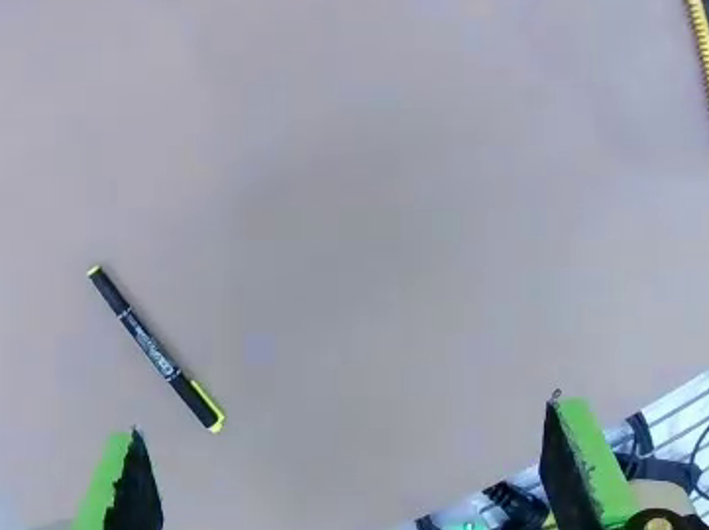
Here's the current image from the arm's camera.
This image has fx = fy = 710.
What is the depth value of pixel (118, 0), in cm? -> About 38 cm
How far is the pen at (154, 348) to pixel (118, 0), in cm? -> About 22 cm
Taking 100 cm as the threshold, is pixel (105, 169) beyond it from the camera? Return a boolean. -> False
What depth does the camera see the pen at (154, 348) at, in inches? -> About 17 in
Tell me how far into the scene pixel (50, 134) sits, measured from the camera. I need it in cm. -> About 40 cm
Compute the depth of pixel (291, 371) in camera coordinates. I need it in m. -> About 0.45 m
